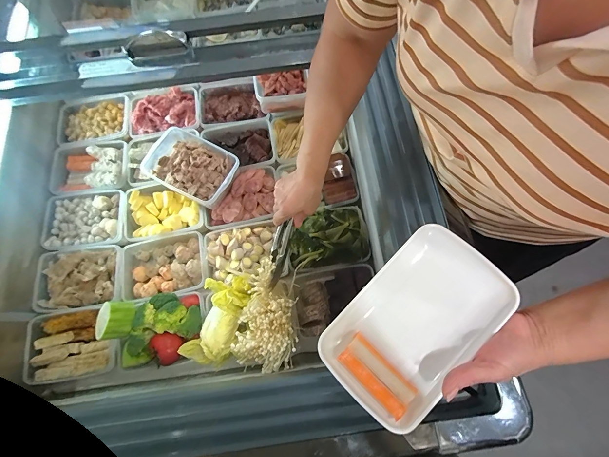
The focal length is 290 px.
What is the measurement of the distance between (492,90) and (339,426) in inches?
14.25

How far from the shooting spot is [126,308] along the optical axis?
54.1 cm

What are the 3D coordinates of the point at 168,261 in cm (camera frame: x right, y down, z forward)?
(-31.0, 7.5, 65.6)

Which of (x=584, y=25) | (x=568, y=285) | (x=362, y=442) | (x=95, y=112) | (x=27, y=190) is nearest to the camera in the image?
(x=584, y=25)

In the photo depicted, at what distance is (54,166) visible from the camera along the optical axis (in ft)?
2.170

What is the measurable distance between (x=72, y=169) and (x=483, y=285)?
88.0cm

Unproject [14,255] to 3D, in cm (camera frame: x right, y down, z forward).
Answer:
(-58.0, 5.4, 57.5)

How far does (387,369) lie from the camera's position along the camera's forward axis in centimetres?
31.9

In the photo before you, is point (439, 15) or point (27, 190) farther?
point (27, 190)

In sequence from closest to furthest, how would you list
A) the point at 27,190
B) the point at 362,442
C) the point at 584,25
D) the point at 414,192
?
the point at 584,25, the point at 362,442, the point at 414,192, the point at 27,190

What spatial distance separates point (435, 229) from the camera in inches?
13.27

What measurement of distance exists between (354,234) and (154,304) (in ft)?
1.403

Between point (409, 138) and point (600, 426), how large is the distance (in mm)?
1386

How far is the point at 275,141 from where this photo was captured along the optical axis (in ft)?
2.334

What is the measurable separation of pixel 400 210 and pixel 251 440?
37.2 cm

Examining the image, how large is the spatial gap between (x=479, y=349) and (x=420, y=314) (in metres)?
0.065

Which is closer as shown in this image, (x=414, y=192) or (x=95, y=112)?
(x=414, y=192)

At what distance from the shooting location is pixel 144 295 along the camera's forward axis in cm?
60.1

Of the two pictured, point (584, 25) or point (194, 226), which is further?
point (194, 226)

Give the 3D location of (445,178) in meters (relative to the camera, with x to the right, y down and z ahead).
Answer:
(0.187, -0.067, 0.383)

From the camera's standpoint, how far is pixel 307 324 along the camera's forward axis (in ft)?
1.869

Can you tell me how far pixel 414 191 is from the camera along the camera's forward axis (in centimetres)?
43.5

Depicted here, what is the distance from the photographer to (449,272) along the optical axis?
1.111 feet
